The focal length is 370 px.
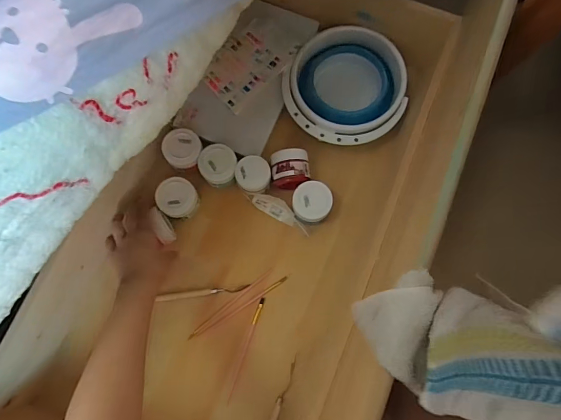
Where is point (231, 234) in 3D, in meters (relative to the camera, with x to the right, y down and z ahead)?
(-0.085, 0.042, 0.628)

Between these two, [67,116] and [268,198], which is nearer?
[67,116]

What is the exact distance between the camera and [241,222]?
63.0cm

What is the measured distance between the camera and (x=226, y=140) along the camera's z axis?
617mm

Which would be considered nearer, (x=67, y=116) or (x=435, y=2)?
(x=67, y=116)

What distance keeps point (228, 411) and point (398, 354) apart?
34.7 cm

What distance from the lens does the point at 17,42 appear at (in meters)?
0.240

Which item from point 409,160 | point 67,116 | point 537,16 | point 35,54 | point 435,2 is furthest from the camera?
point 435,2

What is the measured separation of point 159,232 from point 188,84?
28.7 cm

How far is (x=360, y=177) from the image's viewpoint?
0.621 metres

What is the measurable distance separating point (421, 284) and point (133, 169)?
0.449 metres

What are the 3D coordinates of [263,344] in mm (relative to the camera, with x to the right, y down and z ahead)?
(-26, 212, 575)

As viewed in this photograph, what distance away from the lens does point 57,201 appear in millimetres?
314

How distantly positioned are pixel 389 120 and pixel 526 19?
8.89 inches

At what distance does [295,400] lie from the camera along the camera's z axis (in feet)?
1.802

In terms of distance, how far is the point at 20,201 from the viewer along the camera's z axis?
284mm

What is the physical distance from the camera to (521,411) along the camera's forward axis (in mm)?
179

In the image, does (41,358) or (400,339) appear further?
(41,358)

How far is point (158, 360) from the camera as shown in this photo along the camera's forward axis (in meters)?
0.579

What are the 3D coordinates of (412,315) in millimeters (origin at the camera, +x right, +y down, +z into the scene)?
(114, 92, 318)

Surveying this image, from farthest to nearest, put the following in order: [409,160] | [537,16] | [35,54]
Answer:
1. [409,160]
2. [537,16]
3. [35,54]

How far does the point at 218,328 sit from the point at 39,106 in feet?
1.393

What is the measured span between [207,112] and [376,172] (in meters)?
0.301
